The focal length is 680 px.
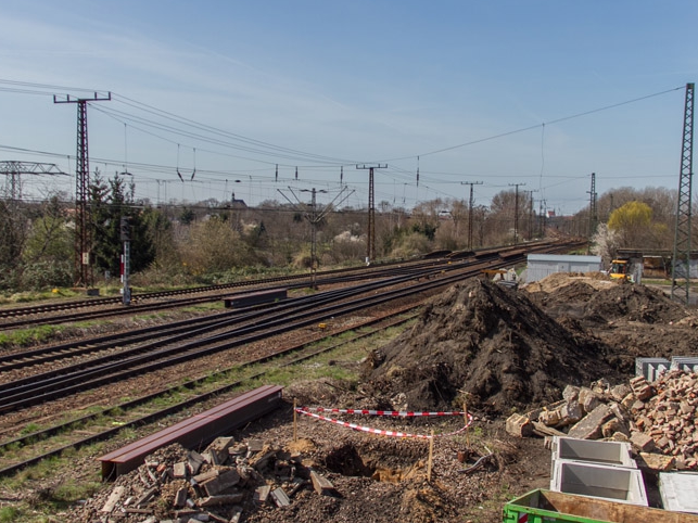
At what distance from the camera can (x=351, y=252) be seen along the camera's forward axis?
64050 millimetres

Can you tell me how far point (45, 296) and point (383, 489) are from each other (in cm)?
2485

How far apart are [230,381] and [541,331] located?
8232 mm

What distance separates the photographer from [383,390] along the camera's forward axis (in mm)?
15455

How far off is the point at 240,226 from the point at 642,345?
4647 cm

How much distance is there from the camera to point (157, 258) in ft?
138

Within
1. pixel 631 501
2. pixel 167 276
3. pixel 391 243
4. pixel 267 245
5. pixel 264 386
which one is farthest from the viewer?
pixel 391 243

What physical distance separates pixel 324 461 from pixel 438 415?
360 centimetres

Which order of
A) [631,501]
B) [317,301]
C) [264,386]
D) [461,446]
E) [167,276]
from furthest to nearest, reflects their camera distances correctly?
[167,276] > [317,301] > [264,386] > [461,446] > [631,501]

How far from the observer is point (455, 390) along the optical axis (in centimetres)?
1520

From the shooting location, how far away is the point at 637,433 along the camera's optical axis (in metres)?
11.9

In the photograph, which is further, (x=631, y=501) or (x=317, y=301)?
(x=317, y=301)

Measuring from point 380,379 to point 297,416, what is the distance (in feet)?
8.79

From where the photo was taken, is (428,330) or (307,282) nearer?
(428,330)

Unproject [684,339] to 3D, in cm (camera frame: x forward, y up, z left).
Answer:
(2141, -248, -1068)

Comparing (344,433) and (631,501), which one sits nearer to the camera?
(631,501)

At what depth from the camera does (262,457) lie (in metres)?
9.64

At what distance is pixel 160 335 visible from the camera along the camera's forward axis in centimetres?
2284

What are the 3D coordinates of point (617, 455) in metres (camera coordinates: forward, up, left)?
(11.10, -3.22, -4.44)

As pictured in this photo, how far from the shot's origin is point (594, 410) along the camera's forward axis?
12.9 metres

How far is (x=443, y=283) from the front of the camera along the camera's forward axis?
41.5m

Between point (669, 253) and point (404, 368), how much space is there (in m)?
47.7

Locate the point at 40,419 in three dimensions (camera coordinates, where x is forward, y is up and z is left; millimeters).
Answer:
(13273, -3112, 6062)
